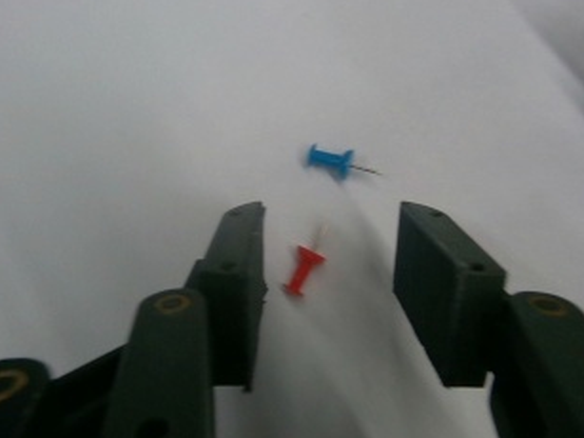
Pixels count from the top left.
<question>whats closer to the camera the point at (217, 357) or the point at (562, 39)
Tell me briefly.</question>
<answer>Pretty sure it's the point at (217, 357).</answer>
<question>whats closer to the camera the point at (23, 324) or the point at (503, 309)
Tell me briefly.</question>
<answer>Pretty sure it's the point at (503, 309).</answer>
<question>whats closer to the camera the point at (322, 414) or the point at (345, 48)
Tell me briefly.</question>
<answer>Pretty sure it's the point at (322, 414).</answer>
<question>Say the depth of the point at (250, 408). Tell me briefly.</question>
<answer>Roughly 12 centimeters from the viewpoint.</answer>
